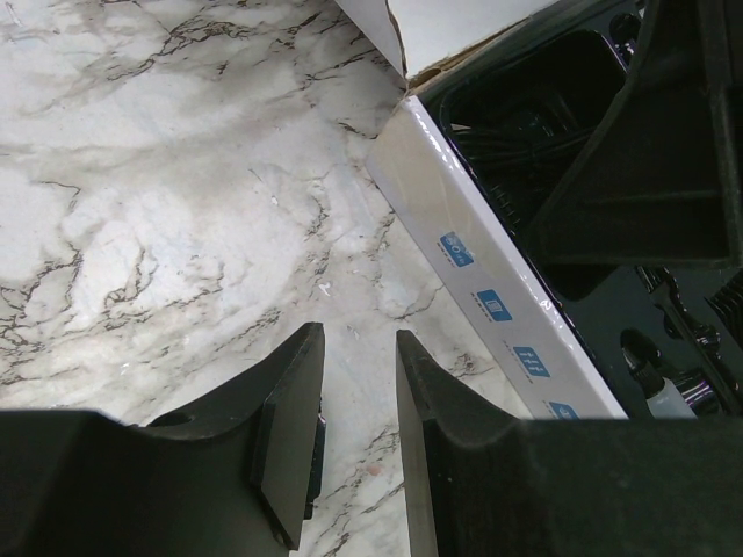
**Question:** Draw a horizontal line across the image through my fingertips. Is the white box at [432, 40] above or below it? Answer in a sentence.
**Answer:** In the image, the white box at [432, 40] is above the fingertips.

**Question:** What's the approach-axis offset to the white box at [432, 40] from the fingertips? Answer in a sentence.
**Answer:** Along the gripper's pointing direction, the white box at [432, 40] lies ahead of the fingertips by 9.8 centimeters.

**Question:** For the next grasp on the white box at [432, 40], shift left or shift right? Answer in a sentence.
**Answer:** Measured against the claw, the white box at [432, 40] lies right.

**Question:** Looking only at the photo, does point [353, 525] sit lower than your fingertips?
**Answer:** Yes.

